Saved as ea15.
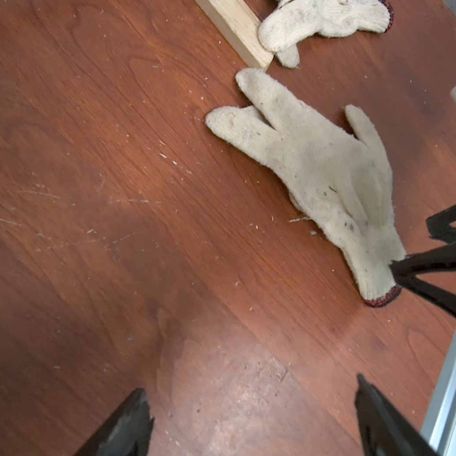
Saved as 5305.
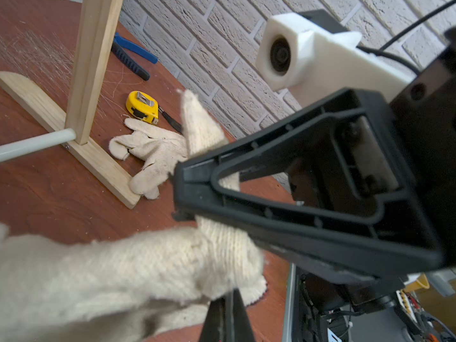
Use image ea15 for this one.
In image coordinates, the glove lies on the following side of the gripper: right.
